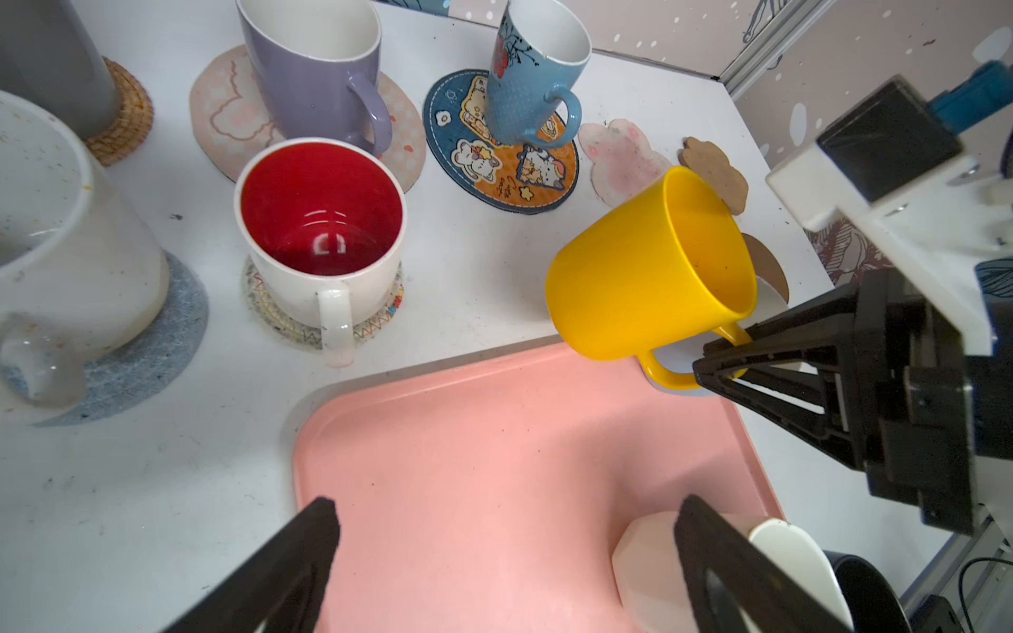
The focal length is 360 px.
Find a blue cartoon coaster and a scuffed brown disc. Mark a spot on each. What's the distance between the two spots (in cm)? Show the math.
Blue cartoon coaster: pixel (522, 179), depth ~ 37.5 cm
Scuffed brown disc: pixel (701, 156), depth ~ 52.2 cm
Offset across the image ~ 28.3 cm
Depth offset = 52.2 - 37.5 = 14.7 cm
Total distance = sqrt(offset across the image**2 + depth offset**2) = sqrt(28.3**2 + 14.7**2) = 31.9 cm
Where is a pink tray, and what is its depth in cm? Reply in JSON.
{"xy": [490, 469], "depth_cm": 25.7}
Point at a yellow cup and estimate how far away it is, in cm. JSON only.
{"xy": [652, 280], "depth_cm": 17.5}
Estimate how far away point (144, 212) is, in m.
0.24
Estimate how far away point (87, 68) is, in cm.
21.5
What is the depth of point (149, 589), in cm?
17.7
